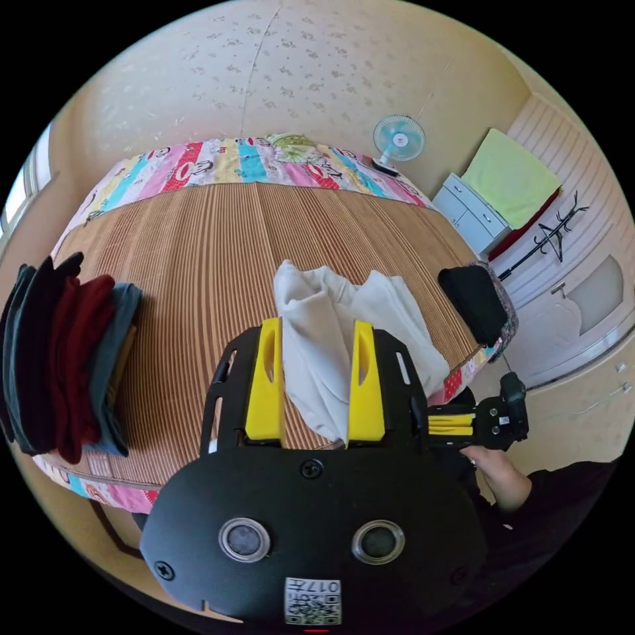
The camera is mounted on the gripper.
(1) Tell me how far into the scene pixel <397, 173> sits, measured from the camera. Use inches. Answer in a sentence.
Solution: I'd say 41.0 inches.
(2) Of pixel <421, 230> and pixel <249, 190>, which has the smaller depth? Tell me briefly.
Solution: Closer: pixel <249, 190>
(3) How far do you reckon pixel <397, 173> is from pixel <421, 230>? Use inches. Tell me briefly.
Solution: Approximately 29.5 inches.
(4) Estimate depth: pixel <172, 416>. Use inches. Tell me briefly.
Solution: Looks like 8.9 inches.
(5) Find the distance between pixel <378, 261> and pixel <481, 308>. Use inches. Answer in a sentence.
Solution: They're about 17.3 inches apart.
(6) How far back from the lens is pixel <266, 182>? Use inches. Answer in a sentence.
Solution: Pixel <266, 182> sits about 22.8 inches away.
